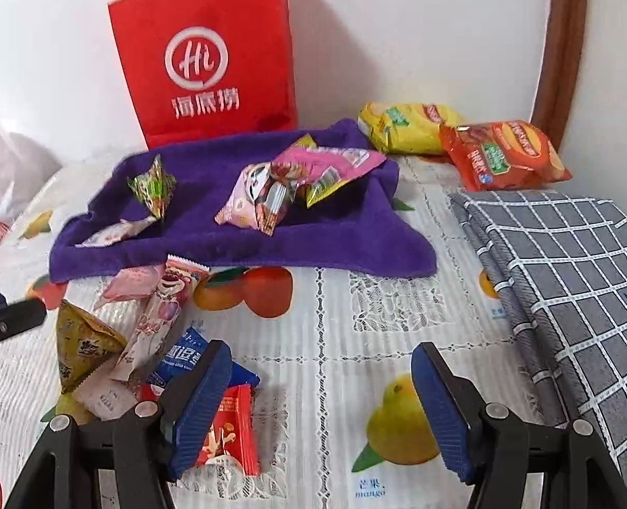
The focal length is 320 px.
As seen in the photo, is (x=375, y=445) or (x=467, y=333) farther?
(x=467, y=333)

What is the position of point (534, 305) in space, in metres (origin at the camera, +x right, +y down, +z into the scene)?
(0.165, 0.037, 0.194)

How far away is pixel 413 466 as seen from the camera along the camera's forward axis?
153 mm

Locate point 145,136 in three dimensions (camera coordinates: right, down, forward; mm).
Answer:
(-254, -179, 410)

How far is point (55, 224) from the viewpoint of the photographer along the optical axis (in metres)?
0.358

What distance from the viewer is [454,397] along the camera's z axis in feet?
0.251

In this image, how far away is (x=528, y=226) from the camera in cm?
26.5

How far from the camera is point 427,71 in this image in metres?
0.453

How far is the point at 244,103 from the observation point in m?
0.381

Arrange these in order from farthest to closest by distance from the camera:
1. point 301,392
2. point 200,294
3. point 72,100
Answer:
point 72,100, point 200,294, point 301,392

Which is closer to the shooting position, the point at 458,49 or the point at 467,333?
the point at 467,333

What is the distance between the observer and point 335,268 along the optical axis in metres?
0.268

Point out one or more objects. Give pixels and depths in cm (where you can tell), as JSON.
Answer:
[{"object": "grey checked folded cloth", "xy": [600, 284]}, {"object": "yellow bag", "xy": [403, 126], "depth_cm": 39.4}, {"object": "orange-red bag", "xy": [501, 151], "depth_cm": 33.8}, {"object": "red packet", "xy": [230, 430], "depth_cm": 15.9}, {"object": "white cloth", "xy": [367, 325], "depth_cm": 23.2}, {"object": "blue packet", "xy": [183, 358], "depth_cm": 19.3}]

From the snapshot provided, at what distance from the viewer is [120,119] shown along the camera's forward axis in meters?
0.486

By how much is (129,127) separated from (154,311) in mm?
463

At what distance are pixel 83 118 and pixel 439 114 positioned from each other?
25.76 inches

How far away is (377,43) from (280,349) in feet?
1.550

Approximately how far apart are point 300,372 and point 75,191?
0.484m
